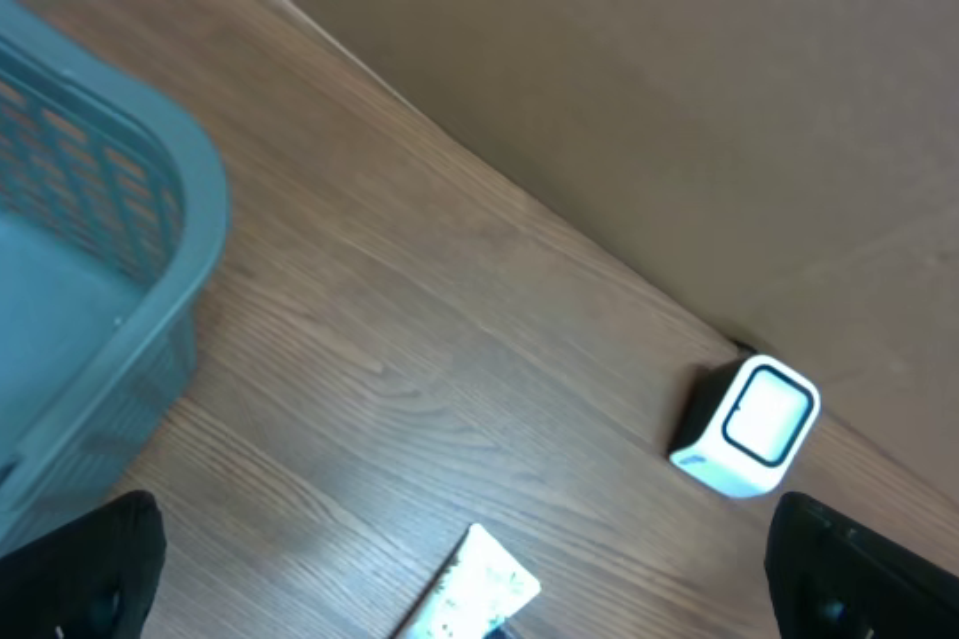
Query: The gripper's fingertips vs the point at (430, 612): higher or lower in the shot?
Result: higher
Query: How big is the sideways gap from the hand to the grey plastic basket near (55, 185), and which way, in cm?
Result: 26.2 to the left
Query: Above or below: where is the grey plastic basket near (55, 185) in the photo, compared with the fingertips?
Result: above
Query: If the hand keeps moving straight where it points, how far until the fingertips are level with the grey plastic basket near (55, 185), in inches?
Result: 11.9
